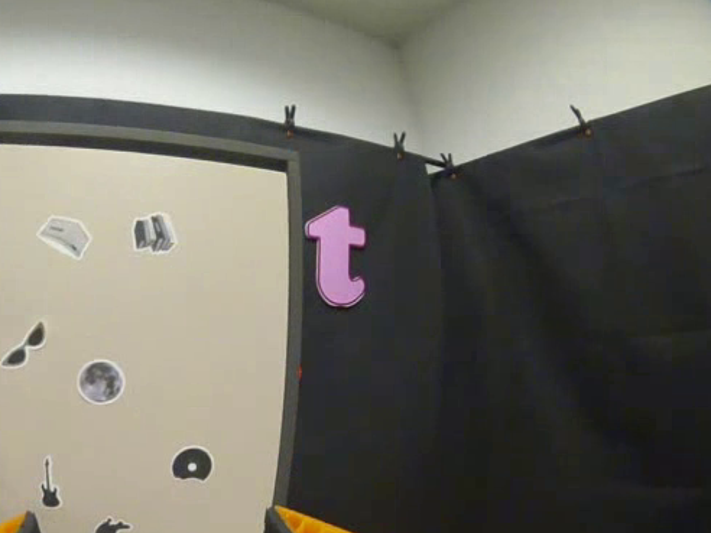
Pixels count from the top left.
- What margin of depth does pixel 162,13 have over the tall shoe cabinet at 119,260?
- 1.06 meters
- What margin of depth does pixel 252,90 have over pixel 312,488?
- 0.46 meters
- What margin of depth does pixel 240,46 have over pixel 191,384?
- 1.20 meters
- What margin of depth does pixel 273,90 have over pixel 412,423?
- 0.30 meters
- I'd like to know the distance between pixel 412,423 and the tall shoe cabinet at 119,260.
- 1.15 meters
